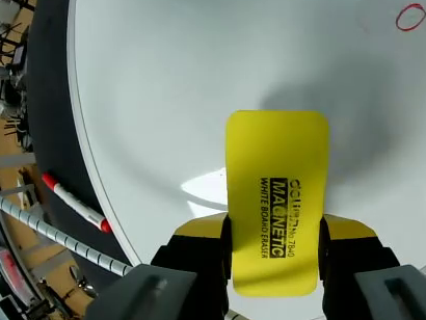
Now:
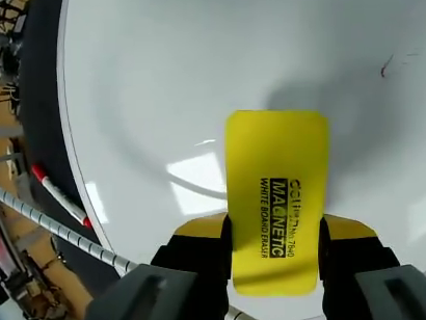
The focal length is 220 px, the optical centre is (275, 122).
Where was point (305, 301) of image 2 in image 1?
hidden
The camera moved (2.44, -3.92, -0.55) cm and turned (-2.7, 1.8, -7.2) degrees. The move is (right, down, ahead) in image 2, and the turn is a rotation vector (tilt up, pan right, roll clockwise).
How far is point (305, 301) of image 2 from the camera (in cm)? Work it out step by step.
Match in image 1: hidden, so can't triangulate
Estimated depth ~ 17.3 cm
